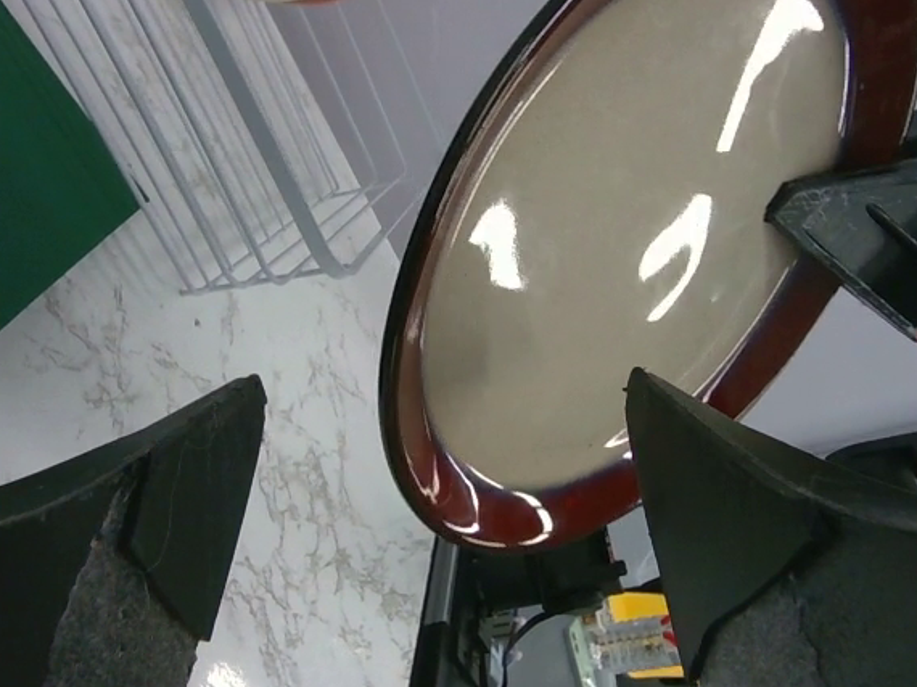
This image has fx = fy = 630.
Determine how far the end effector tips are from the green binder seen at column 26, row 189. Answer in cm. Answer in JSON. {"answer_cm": 22.1}
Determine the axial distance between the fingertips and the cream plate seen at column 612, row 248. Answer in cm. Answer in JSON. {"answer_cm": 5.2}
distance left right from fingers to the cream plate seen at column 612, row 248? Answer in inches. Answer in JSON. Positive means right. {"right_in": 2.0}
